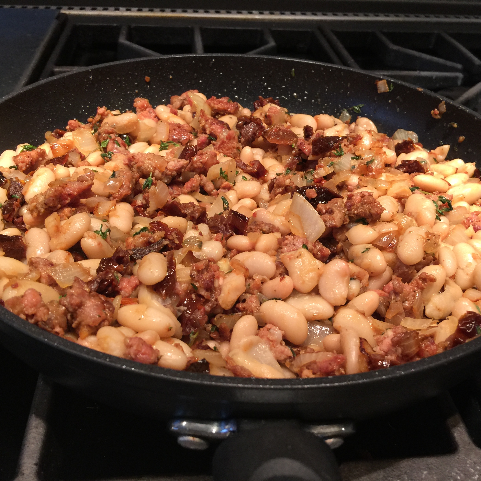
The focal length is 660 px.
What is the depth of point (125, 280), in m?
0.204
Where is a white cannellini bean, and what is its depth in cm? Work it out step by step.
Position in the image: (146, 319)
Opposite edges: (118, 311), (175, 327)
Span in pixels = sqrt((175 - 118)^2 + (327 - 311)^2) = 59 px
Physical span: about 1.7 cm
Distance = focal length * physical span / span in pixels = 660 * 1.7 / 59 = 19.0 cm
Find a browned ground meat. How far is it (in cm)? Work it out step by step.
Position in the image: (86, 309)
Opposite edges: (70, 288), (101, 326)
Span in pixels = sqrt((101 - 70)^2 + (326 - 288)^2) = 49 px
Physical span: about 1.4 cm
Distance = focal length * physical span / span in pixels = 660 * 1.4 / 49 = 18.9 cm
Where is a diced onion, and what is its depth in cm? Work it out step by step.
Position in the image: (307, 217)
Opposite edges: (294, 194), (319, 237)
Span in pixels = sqrt((319 - 294)^2 + (237 - 194)^2) = 50 px
Physical span: about 1.7 cm
Distance = focal length * physical span / span in pixels = 660 * 1.7 / 50 = 22.4 cm
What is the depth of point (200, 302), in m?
0.203
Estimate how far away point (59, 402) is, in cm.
20.9
